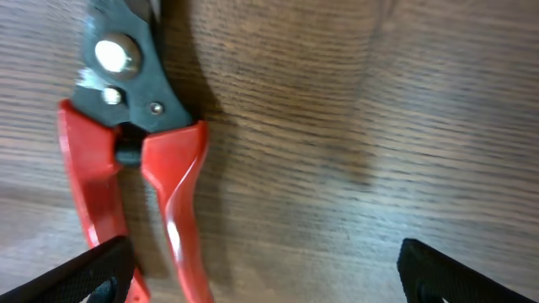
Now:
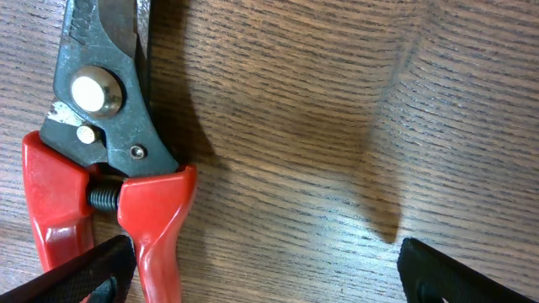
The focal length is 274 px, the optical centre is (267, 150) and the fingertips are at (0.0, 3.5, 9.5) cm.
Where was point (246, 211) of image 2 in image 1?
[255, 165]
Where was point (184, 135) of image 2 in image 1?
[195, 96]
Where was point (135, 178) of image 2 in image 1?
[155, 133]
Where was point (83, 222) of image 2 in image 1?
[112, 178]
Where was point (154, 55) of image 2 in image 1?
[166, 24]
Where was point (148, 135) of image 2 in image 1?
[165, 92]
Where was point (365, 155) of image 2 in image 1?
[358, 103]
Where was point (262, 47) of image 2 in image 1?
[258, 8]
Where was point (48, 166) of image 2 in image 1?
[80, 127]
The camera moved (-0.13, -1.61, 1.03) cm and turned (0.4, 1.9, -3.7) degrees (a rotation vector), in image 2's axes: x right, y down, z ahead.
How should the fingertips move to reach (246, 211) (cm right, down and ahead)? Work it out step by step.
Same point in image 1: (255, 165)
Lens distortion: small
Corrected for the turn = (255, 165) rotated by (-0.4, -1.9, 3.7) degrees = (245, 166)
Parallax in y = 166 − 211 = -45 px
Pixels from centre = 166 − 150 = 16 px
Depth = (focal length × move down − pixels from centre × move ahead) ÷ parallax = (274 × (-1.61) − 16 × 1.03) ÷ (-45) = (-441.14 − 16.48) ÷ (-45) = -457.62 ÷ (-45) = 10.2 cm
Right of the camera = (x − centre x) × depth ÷ focal length = (246 − 267) × 10.2 ÷ 274 = -0.8 cm
Down from the camera = (y − centre y) × depth ÷ focal length = (211 − 150) × 10.2 ÷ 274 = 2.3 cm
Offset = (right, down, depth) − fingertips = (-0.8, 2.3, 10.2) − (0.0, 3.5, 9.5) = (-0.8, -1.2, 0.7) cm
Is that point where the fingertips would close? maybe
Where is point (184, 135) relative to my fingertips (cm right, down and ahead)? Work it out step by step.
Same point in image 1: (195, 96)
Lens distortion: small
Corrected for the turn = (195, 96) rotated by (-0.4, -1.9, 3.7) degrees = (189, 93)
Parallax in y = 93 − 135 = -42 px
Pixels from centre = 93 − 150 = -57 px
Depth = (focal length × move down − pixels from centre × move ahead) ÷ parallax = (274 × (-1.61) − (-57) × 1.03) ÷ (-42) = (-441.14 − (-58.71)) ÷ (-42) = -382.43 ÷ (-42) = 9.1 cm
Right of the camera = (x − centre x) × depth ÷ focal length = (184 − 267) × 9.1 ÷ 274 = -2.8 cm
Down from the camera = (y − centre y) × depth ÷ focal length = (135 − 150) × 9.1 ÷ 274 = -0.5 cm
Offset = (right, down, depth) − fingertips = (-2.8, -0.5, 9.1) − (0.0, 3.5, 9.5) = (-2.8, -4.0, -0.4) cm
Is that point where the fingertips would close? no
